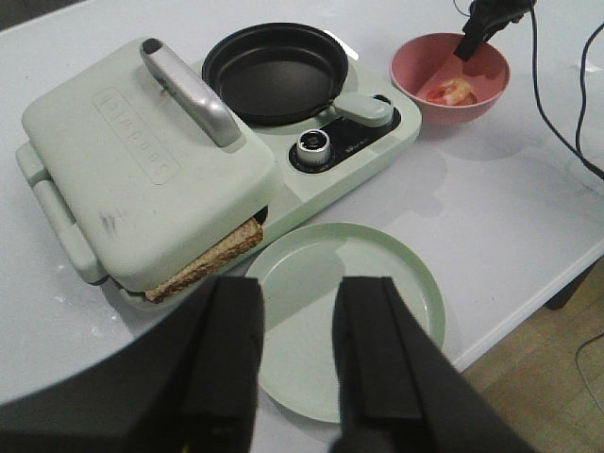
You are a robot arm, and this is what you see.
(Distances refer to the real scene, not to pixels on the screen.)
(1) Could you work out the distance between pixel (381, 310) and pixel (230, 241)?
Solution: ~30.5 cm
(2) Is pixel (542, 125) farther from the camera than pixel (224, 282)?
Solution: yes
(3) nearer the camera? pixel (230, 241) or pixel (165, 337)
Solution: pixel (165, 337)
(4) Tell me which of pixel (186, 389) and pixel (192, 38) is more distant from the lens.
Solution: pixel (192, 38)
